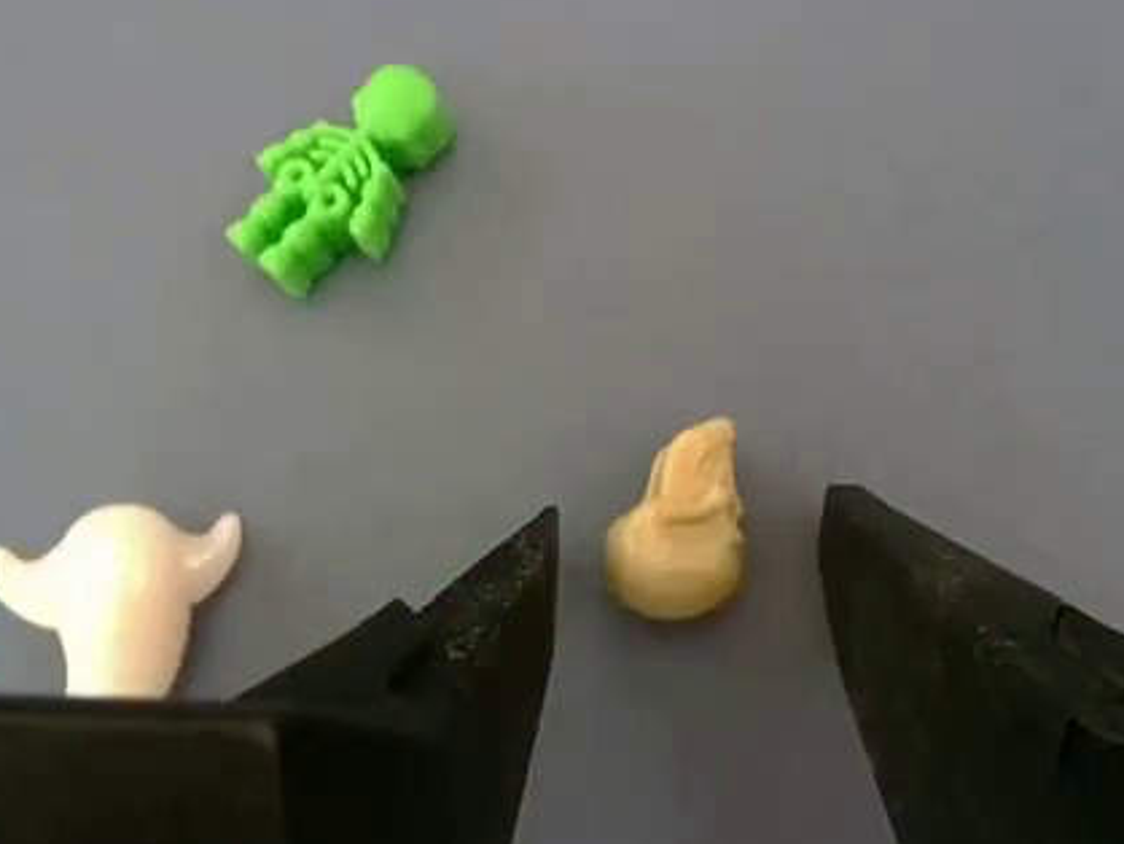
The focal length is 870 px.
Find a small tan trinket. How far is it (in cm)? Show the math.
Location: (673, 538)
Edges: (676, 434), (676, 622)
Size in the image = 622 - 434 = 188 px
Physical size ≈ 2.2 cm
Depth = focal length * physical size / size in the image = 870 * 2.2 / 188 = 10.2 cm
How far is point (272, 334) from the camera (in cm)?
12.0
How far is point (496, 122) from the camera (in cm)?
12.9
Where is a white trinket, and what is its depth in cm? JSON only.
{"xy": [116, 584], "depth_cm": 10.0}
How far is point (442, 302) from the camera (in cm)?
12.1
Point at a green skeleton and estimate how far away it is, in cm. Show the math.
Location: (342, 184)
Edges: (245, 259), (445, 118)
Size in the image = sqrt((445 - 245)^2 + (259 - 118)^2) = 245 px
Physical size ≈ 3.3 cm
Depth = focal length * physical size / size in the image = 870 * 3.3 / 245 = 11.7 cm
